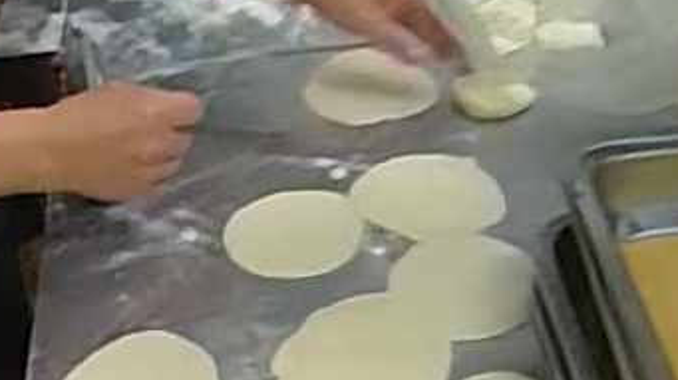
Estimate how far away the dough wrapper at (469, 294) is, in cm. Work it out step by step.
Edge pixels: (387, 287), (531, 287)
True size ≈ 10.3 cm
Size in the image = 531 - 387 = 144 px
Focal length ≈ 1120 px
Distance = focal length · true size / size in the image = 1120 · 10.3 / 144 = 80.1 cm
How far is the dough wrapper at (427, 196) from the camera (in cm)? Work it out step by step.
Edge pixels: (351, 202), (498, 183)
True size ≈ 11.6 cm
Size in the image = √((498 - 351)² + (202 - 183)²) = 148 px
Distance = focal length · true size / size in the image = 1120 · 11.6 / 148 = 87.8 cm
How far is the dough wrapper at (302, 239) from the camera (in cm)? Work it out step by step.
Edge pixels: (222, 234), (363, 234)
True size ≈ 10.8 cm
Size in the image = 363 - 222 = 141 px
Distance = focal length · true size / size in the image = 1120 · 10.8 / 141 = 85.8 cm
